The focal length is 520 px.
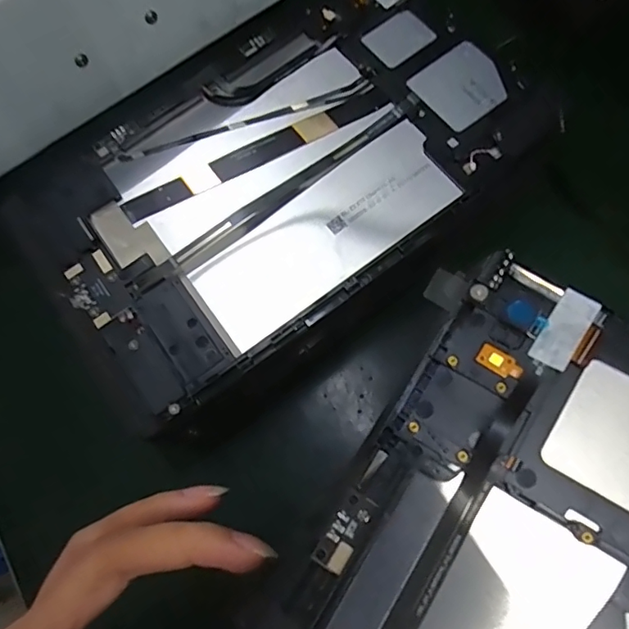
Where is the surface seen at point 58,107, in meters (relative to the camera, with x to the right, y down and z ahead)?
(-0.154, -0.124, 0.326)

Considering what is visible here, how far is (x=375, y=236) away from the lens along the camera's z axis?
245 mm

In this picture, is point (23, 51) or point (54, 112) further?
point (54, 112)

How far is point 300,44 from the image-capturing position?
0.289 m

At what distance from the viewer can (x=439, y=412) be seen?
14.0 cm

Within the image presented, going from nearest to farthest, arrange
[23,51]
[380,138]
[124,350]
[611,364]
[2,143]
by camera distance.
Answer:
[611,364], [124,350], [380,138], [23,51], [2,143]

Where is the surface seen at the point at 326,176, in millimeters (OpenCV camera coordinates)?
(6, -68, 262)

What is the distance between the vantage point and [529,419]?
0.448 ft

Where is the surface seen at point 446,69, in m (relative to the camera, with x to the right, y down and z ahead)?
(0.068, -0.124, 0.271)

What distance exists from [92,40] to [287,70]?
0.116 m

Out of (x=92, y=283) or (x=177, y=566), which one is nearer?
(x=177, y=566)

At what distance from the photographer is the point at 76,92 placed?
32.5cm

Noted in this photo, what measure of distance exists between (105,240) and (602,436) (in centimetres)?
22.8

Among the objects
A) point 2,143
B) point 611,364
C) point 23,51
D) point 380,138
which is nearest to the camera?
point 611,364

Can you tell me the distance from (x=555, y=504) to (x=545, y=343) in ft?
0.138

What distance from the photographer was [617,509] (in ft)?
0.419

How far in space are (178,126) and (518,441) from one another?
0.231m

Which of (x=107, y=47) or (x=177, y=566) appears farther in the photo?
(x=107, y=47)

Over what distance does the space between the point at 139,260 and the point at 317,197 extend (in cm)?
9.1

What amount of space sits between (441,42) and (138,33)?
0.176 metres

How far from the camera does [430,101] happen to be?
0.264 metres

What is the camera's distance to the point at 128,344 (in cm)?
23.8

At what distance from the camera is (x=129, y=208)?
0.265 meters
